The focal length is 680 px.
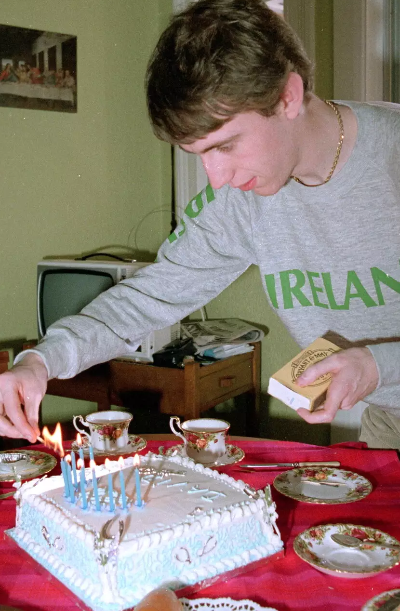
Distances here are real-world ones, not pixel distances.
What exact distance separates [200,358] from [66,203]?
3.82ft

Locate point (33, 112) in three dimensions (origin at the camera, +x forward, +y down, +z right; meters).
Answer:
(3.29, -0.92, -0.79)

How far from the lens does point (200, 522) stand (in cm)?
106

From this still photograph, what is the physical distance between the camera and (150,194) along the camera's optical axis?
376 centimetres

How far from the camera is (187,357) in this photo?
2779 mm

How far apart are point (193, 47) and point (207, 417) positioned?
2463mm

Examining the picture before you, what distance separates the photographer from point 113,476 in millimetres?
1279

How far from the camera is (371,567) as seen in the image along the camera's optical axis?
3.39 feet

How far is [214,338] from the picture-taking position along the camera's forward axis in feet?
9.72

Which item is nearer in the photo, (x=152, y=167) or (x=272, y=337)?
(x=272, y=337)

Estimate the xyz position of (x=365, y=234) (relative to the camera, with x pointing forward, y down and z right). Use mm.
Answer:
(1461, -151, 354)

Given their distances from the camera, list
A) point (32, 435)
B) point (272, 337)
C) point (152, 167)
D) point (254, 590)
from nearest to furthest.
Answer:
point (254, 590)
point (32, 435)
point (272, 337)
point (152, 167)

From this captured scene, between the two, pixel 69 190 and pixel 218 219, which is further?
pixel 69 190

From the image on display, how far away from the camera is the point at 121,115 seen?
3.59m

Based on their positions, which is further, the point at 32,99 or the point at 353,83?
the point at 32,99

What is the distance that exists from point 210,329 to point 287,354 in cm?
37

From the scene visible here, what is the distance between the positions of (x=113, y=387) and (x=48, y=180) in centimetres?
110

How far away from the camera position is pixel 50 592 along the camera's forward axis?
3.37 ft

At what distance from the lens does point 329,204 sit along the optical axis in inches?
58.7

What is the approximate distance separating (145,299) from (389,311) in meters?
0.60

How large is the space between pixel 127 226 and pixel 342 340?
2302 millimetres

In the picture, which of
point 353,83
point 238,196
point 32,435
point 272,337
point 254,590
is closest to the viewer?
point 254,590

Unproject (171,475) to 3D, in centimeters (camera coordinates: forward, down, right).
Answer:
(128, 32, -5)
